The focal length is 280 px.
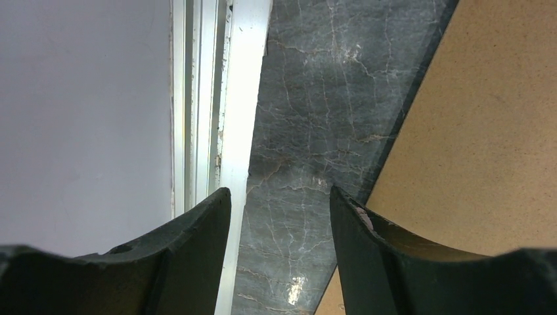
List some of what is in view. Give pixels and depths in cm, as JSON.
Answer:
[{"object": "aluminium rail", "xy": [240, 98], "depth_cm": 16.6}]

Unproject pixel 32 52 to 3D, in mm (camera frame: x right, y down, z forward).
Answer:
(-104, -44, 117)

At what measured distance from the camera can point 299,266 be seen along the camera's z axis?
0.18 meters

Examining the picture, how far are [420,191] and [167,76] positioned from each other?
183 mm

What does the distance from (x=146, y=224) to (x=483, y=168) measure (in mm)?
236

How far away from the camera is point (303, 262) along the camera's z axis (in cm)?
17.7

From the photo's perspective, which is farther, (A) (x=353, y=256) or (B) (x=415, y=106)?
(B) (x=415, y=106)

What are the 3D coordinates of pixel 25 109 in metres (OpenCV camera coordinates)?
(-0.111, -0.021, 0.121)

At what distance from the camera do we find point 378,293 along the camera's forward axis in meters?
0.07

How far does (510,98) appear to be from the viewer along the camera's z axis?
0.365ft

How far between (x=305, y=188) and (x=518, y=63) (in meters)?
0.10

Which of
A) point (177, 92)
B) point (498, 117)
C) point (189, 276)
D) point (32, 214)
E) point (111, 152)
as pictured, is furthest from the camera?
point (177, 92)

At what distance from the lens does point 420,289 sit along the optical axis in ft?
0.17

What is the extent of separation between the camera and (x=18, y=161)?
0.12m

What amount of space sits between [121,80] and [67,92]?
3.5cm

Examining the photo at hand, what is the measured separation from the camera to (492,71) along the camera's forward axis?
0.11m

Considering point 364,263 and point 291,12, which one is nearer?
point 364,263

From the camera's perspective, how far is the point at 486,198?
129mm
